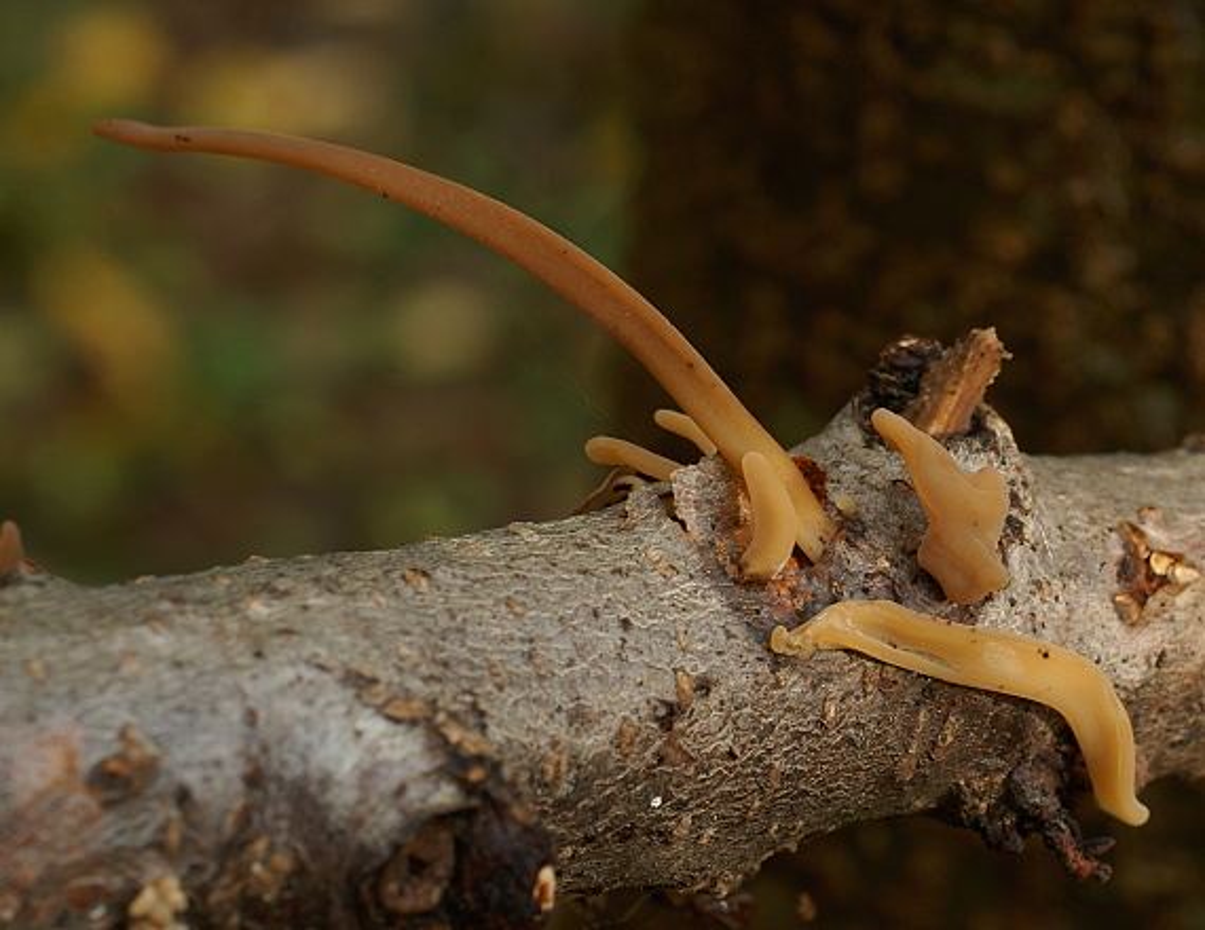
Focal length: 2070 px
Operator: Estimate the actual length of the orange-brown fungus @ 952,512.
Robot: approx. 1.4 centimeters
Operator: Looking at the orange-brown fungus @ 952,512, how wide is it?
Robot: approx. 0.7 centimeters
